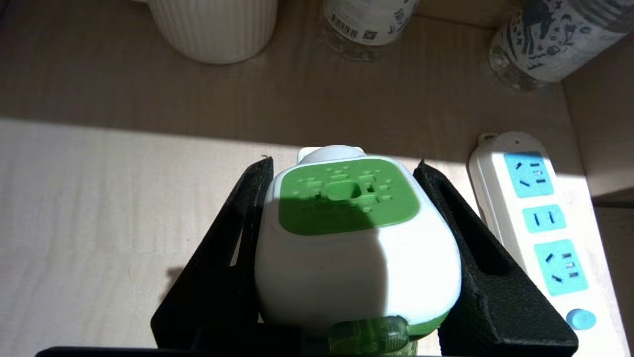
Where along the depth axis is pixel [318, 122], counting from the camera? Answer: 24.3 centimeters.
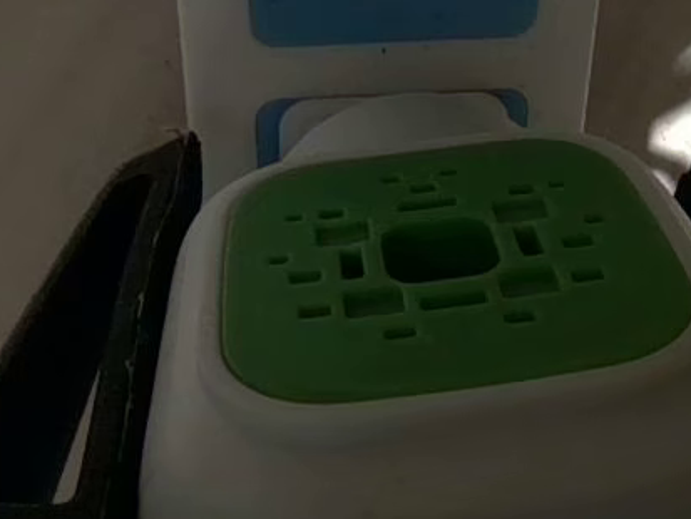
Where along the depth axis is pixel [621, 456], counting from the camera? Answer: 7.0 centimeters.
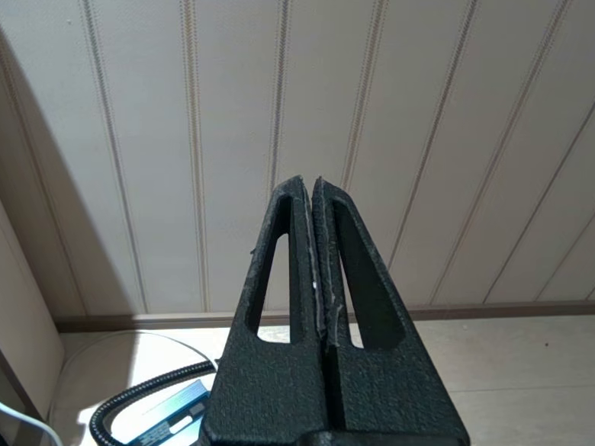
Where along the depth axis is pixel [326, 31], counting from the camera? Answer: 60.7 centimeters.
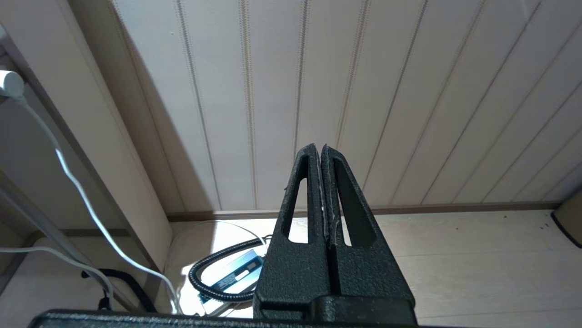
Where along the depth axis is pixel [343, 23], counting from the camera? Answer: 56.9 centimeters.
